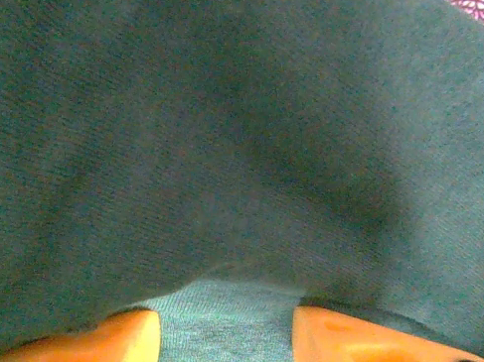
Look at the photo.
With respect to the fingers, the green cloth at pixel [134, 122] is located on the left.
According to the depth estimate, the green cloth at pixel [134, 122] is 6.8 centimeters from the camera.
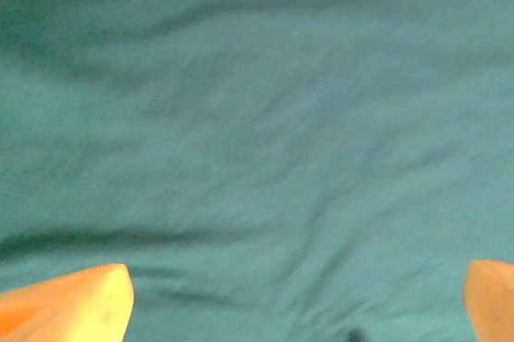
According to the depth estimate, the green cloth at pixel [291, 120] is 20.2 centimeters from the camera.
